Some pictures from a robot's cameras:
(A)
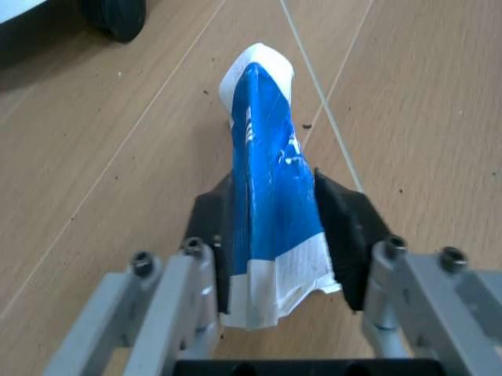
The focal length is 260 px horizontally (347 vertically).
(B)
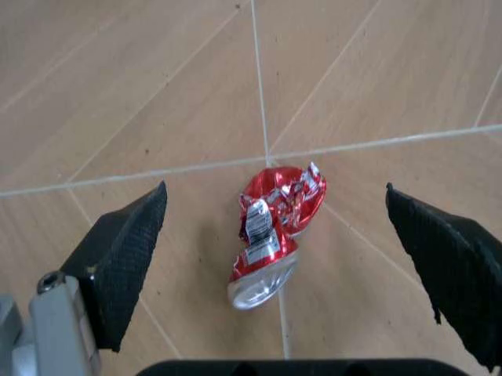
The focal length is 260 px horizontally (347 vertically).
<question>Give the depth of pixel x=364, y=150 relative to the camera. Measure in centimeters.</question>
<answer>24.5 centimetres</answer>
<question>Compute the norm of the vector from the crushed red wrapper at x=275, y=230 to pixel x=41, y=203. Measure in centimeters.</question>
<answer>24.1 centimetres</answer>
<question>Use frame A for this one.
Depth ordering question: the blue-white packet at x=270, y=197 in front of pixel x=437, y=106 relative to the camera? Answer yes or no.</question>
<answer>Yes</answer>
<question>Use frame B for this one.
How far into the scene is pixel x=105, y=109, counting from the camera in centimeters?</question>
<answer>29.5 centimetres</answer>
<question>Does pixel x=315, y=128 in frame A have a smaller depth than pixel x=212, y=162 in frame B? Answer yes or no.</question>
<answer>Yes</answer>
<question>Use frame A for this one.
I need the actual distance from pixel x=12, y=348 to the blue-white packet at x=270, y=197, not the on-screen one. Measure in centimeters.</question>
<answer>19.1 centimetres</answer>
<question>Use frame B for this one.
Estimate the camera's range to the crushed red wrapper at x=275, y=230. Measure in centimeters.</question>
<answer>18.4 centimetres</answer>
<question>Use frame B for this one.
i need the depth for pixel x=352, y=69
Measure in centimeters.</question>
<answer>28.5 centimetres</answer>
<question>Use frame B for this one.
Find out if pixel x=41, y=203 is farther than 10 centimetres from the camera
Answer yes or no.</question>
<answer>Yes</answer>
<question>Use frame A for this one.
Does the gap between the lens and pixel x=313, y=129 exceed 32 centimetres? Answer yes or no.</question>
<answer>No</answer>
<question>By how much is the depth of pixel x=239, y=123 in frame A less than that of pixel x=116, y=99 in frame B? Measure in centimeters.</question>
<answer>15.0 centimetres</answer>
